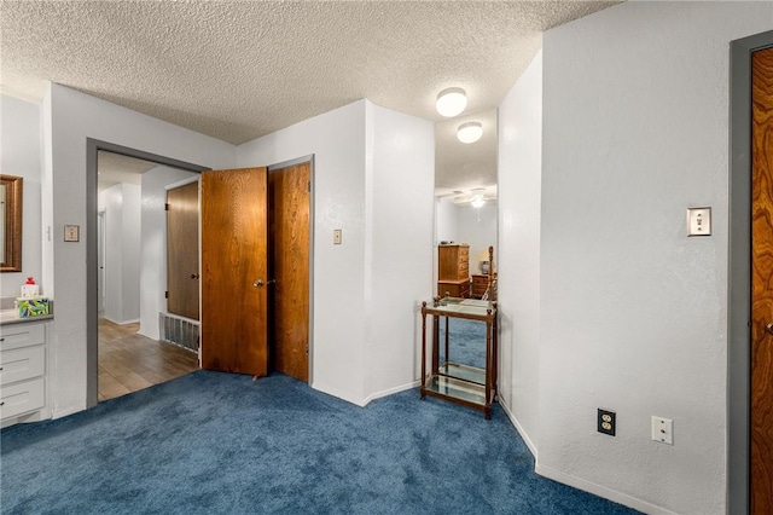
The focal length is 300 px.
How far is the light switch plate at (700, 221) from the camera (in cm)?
125.2
